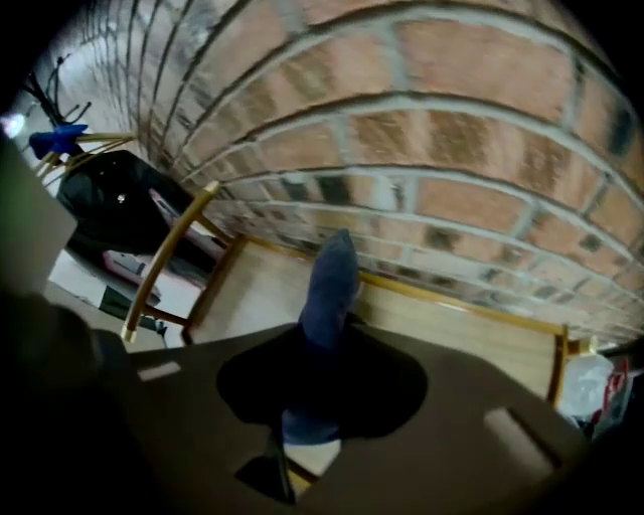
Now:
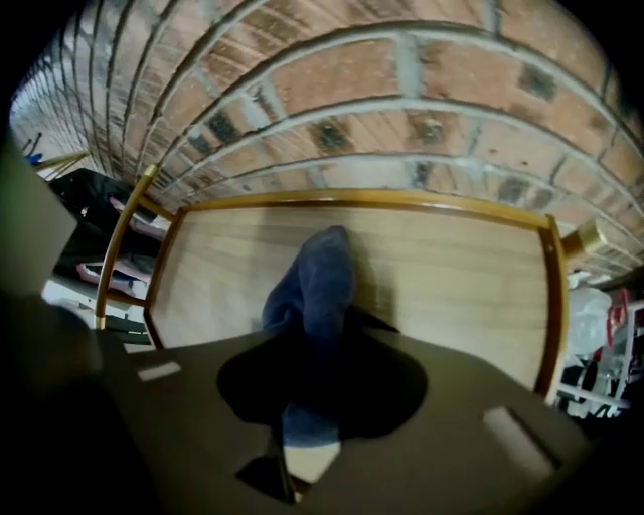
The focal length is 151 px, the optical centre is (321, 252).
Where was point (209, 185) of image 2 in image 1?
[278, 220]
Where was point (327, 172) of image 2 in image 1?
[418, 254]
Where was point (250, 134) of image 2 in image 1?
[364, 208]
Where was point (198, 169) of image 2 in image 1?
[275, 205]
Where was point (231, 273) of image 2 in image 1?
hidden
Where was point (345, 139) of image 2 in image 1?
[451, 244]
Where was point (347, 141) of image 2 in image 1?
[451, 245]
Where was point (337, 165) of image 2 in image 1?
[429, 253]
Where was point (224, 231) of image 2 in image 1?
hidden
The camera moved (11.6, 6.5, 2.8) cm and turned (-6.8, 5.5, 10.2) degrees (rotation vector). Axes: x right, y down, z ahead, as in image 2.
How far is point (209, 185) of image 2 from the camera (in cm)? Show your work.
In image 1: (278, 220)
Lens distortion: too large to triangulate
Depth ≈ 28.9 cm
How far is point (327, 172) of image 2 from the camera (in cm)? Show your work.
In image 1: (418, 254)
Lens distortion: too large to triangulate
Depth ≈ 19.7 cm
